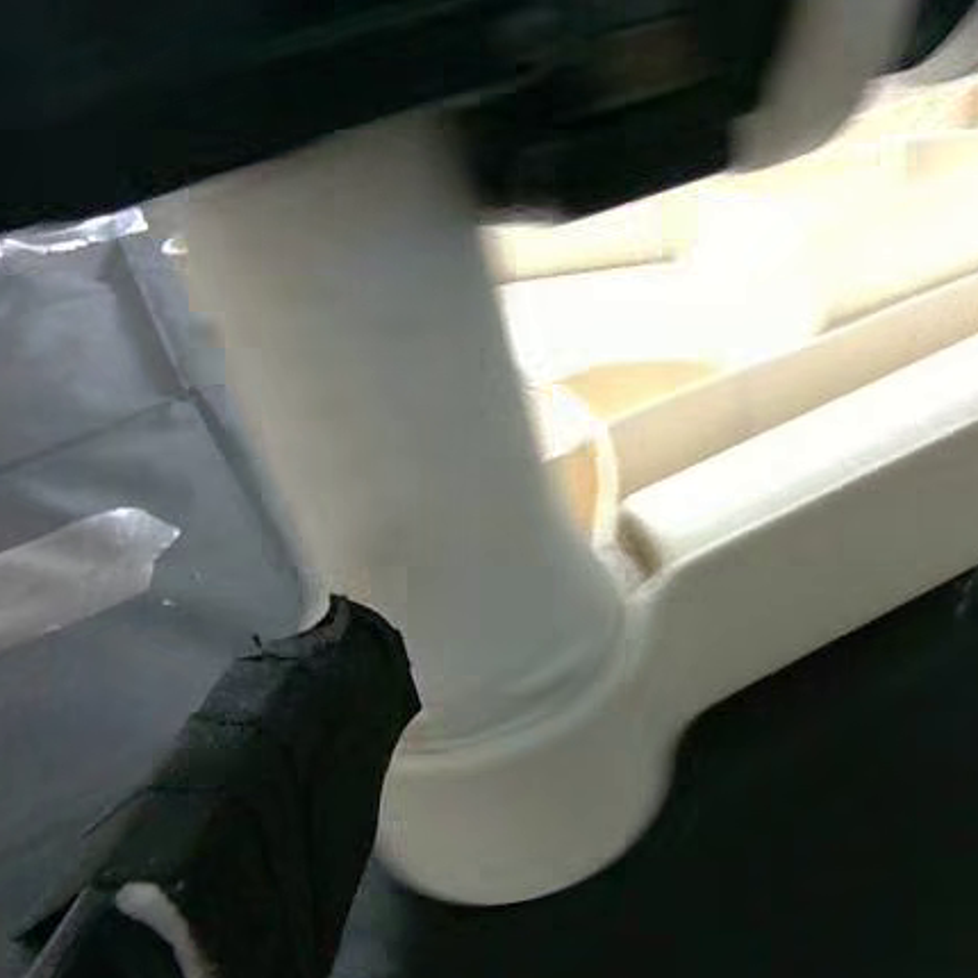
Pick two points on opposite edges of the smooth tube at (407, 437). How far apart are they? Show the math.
Actual span ≈ 3.6 cm
Endpoints: (279, 485), (522, 395)
Span in pixels = √((522 − 279)² + (485 − 395)²) = 259 px
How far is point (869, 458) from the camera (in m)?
0.162
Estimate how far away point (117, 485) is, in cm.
30.3
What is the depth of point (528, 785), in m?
0.148
